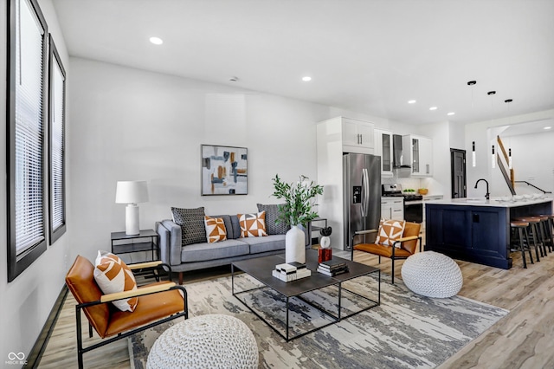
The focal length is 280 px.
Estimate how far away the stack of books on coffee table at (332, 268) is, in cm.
263.3
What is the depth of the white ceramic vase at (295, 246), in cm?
281.6
